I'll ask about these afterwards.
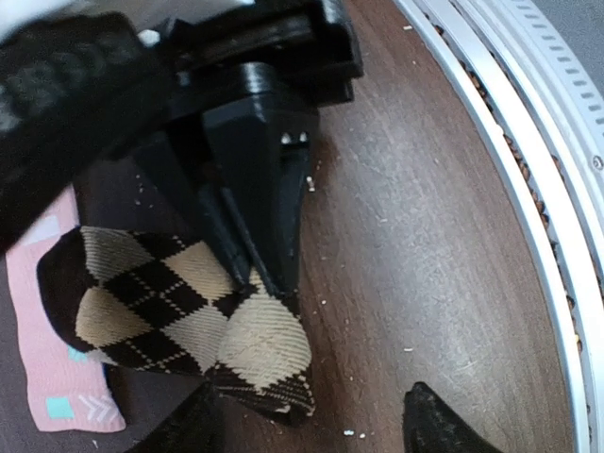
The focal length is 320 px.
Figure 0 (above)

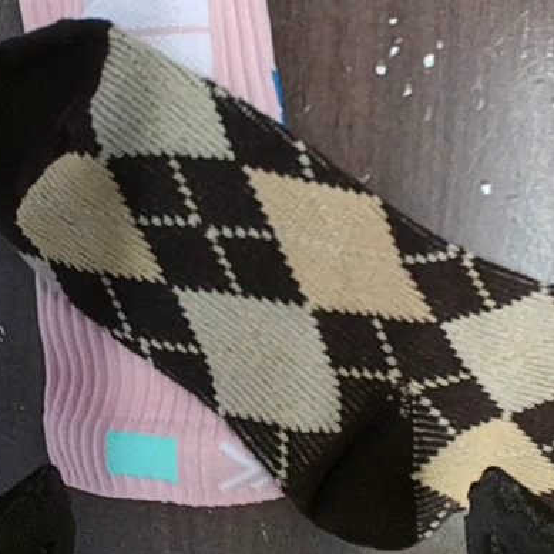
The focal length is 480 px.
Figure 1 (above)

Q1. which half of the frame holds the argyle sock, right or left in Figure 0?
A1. left

